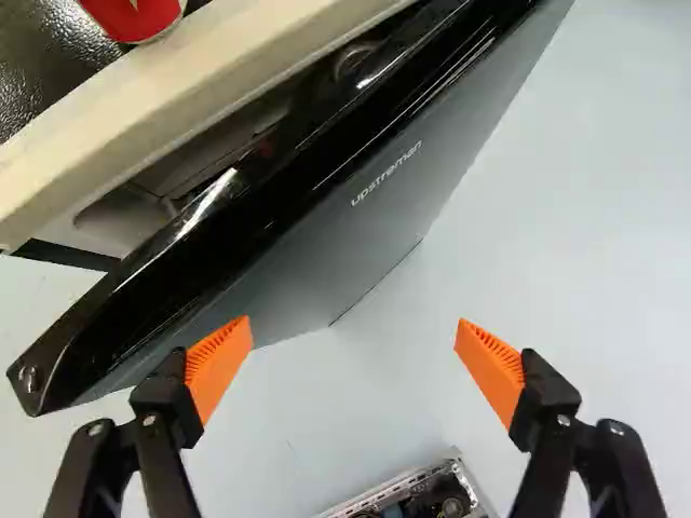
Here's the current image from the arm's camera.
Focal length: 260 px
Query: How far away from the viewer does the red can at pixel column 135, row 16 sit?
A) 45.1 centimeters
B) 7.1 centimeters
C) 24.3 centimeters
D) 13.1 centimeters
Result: D
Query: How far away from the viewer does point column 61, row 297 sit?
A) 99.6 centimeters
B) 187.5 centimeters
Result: A
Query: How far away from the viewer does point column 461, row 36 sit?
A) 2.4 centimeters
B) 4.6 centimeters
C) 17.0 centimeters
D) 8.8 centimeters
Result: C
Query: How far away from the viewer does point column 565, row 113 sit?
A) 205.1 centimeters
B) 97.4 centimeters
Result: B
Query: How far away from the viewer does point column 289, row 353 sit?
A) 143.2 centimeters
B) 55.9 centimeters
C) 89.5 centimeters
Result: C
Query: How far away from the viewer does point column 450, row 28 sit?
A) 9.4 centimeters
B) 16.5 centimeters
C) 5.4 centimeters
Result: B
